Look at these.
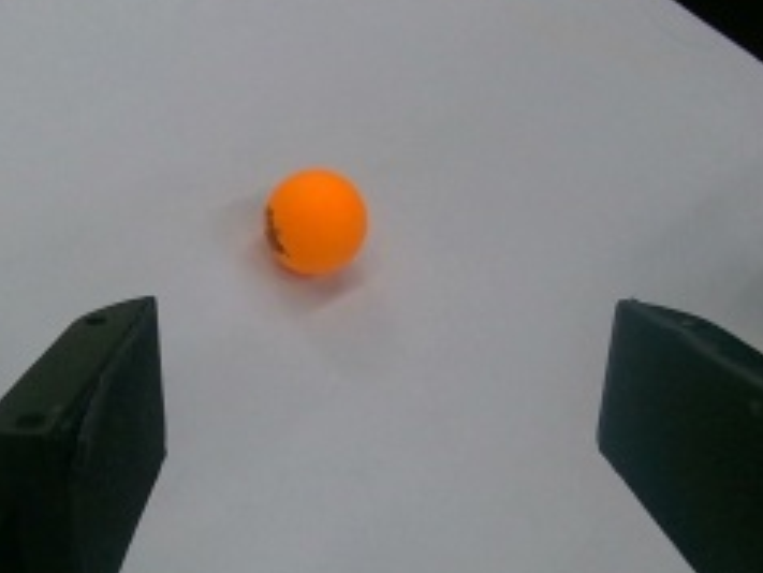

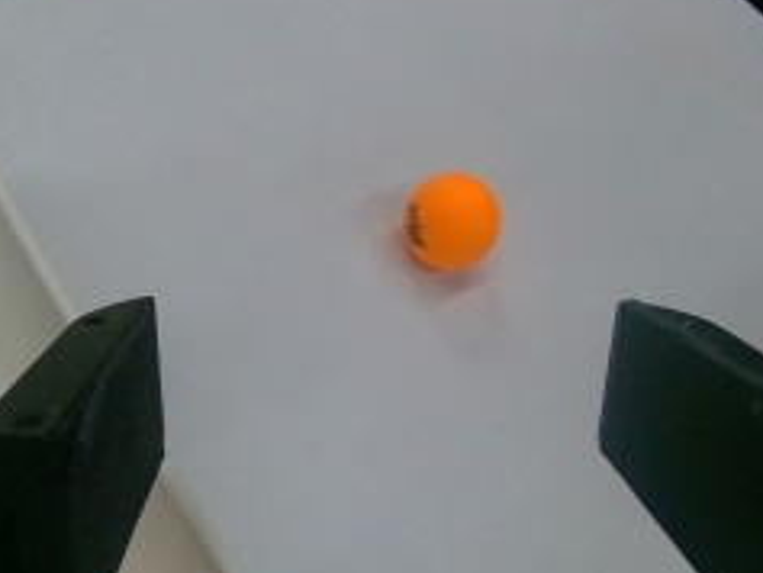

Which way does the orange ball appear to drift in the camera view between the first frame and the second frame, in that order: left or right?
right
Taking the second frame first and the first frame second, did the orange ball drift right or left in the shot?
left
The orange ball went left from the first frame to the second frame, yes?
no
